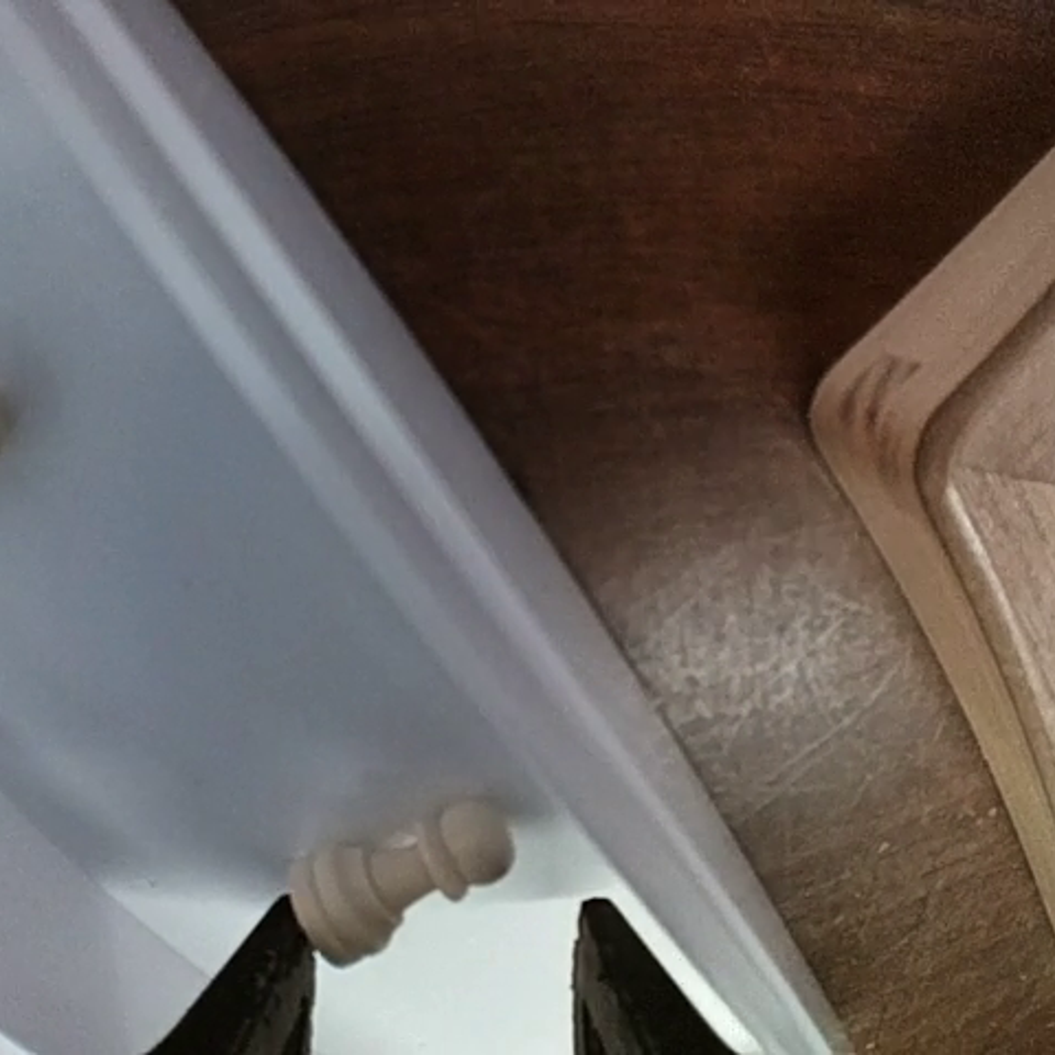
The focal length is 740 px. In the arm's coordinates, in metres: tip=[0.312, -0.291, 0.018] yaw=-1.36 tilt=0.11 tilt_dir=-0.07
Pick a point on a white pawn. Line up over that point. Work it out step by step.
White pawn: at (352, 891)
Going straight down, the gripper lands at: (443, 898)
Offset right in the picture ≈ -0.012 m
Offset up in the picture ≈ 0.009 m
Picture right, in the arm's axes = (cos(yaw), sin(yaw)) = (cos(-1.36), sin(-1.36)) = (0.209, -0.978)
Picture up, in the arm's axes = (-sin(yaw), cos(yaw)) = (0.978, 0.209)
Move = offset right × picture right + offset up × picture up = -0.012 × (0.209, -0.978) + 0.009 × (0.978, 0.209) = (0.006, 0.014) m
New position = tip + move = (0.312, -0.291) + (0.006, 0.014) = (0.318, -0.277) m
Distance to move = √(0.006² + 0.014²) = 0.015 m
Lined up to begin with (within 0.02 m)? 0.015 < 0.02, so yes
